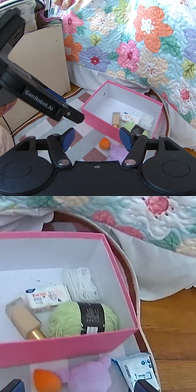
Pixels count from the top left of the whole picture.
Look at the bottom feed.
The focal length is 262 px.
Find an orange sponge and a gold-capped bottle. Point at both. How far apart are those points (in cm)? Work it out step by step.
Orange sponge: pixel (44, 382), depth ≈ 40.7 cm
Gold-capped bottle: pixel (23, 319), depth ≈ 44.6 cm
Gap in the image plane ≈ 10.8 cm
Depth gap = 44.6 − 40.7 = 3.9 cm
Total distance = √(gap in the image plane² + depth gap²) = √(10.8² + 3.9²) = 11.5 cm
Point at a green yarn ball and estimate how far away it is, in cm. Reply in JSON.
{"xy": [74, 319], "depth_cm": 42.8}
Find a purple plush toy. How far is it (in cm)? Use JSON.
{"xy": [93, 389], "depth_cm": 41.8}
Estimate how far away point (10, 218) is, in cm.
48.5
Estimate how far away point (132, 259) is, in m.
0.521
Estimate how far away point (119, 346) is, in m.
0.518
